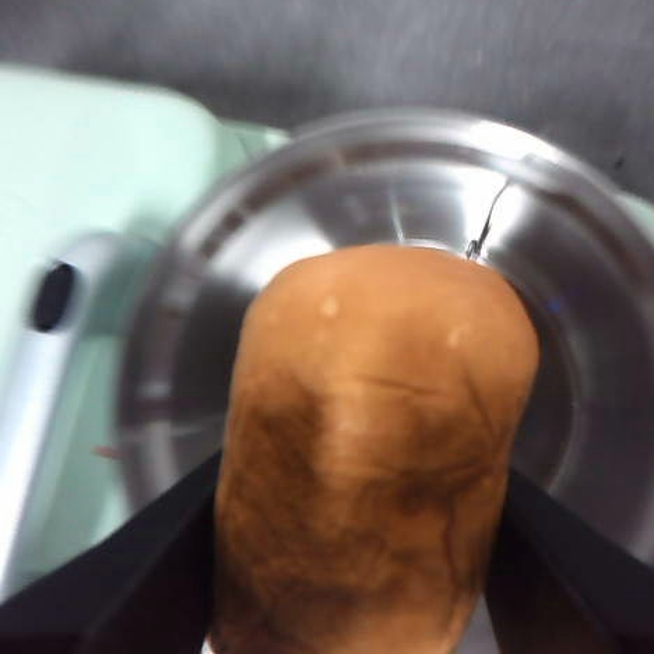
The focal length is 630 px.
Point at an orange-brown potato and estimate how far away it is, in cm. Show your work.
Location: (386, 361)
Edge pixels: (226, 437), (507, 476)
Apparent span = √((507 − 226)² + (476 − 437)²) = 284 px
Actual span ≈ 4.2 cm
Depth = focal length × actual span / apparent span = 630 × 4.2 / 284 = 9.3 cm
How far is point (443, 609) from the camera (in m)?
0.09
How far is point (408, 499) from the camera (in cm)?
8.6
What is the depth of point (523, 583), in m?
0.09
